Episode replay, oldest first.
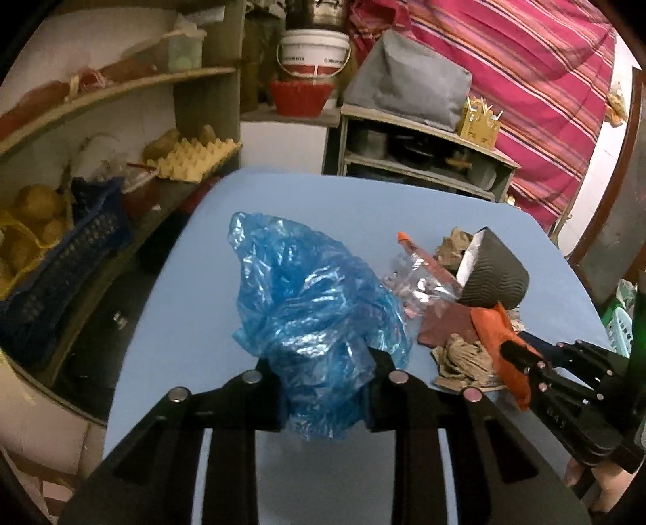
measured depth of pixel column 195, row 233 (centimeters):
29
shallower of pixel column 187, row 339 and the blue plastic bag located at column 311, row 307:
blue plastic bag located at column 311, row 307
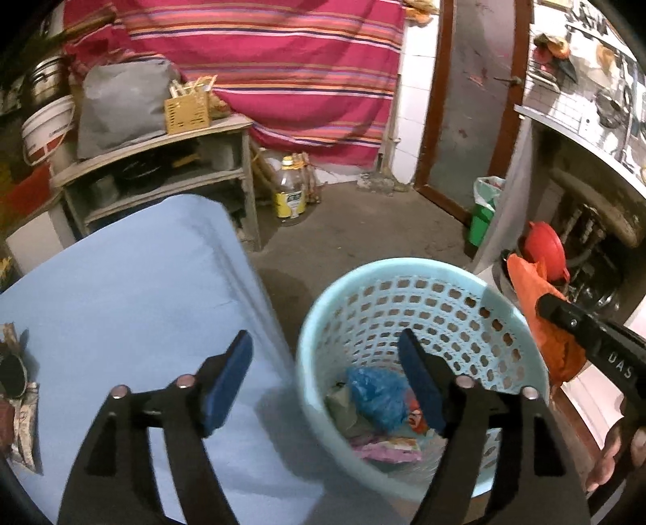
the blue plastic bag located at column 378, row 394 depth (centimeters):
31
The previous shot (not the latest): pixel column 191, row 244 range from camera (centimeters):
27
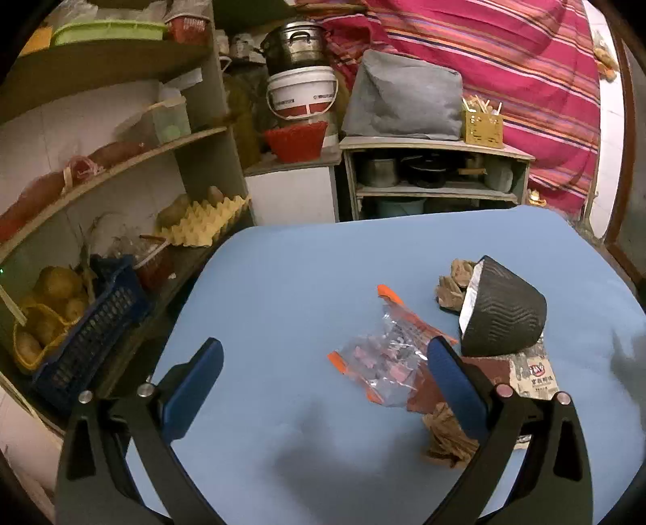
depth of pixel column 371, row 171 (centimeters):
91
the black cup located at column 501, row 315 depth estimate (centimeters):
16
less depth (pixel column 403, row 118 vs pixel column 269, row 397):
pixel column 269, row 397
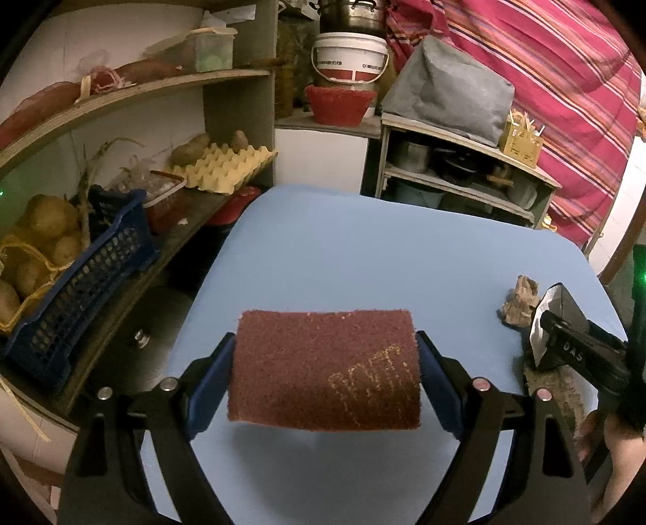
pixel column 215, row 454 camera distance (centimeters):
13
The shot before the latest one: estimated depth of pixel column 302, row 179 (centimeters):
79
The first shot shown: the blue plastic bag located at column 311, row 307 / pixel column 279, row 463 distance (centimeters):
13
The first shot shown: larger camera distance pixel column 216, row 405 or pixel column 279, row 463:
pixel column 279, row 463
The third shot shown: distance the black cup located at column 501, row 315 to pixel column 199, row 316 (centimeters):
33
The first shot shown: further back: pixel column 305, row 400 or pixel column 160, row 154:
pixel column 160, row 154
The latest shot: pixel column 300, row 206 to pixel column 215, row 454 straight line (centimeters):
32
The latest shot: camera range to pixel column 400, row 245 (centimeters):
30
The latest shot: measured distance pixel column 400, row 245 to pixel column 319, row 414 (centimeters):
25
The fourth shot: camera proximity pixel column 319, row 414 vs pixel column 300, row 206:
pixel column 319, row 414
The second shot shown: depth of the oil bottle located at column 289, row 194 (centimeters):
112
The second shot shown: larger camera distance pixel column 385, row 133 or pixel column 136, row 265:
pixel column 385, row 133
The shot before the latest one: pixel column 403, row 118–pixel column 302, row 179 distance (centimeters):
46
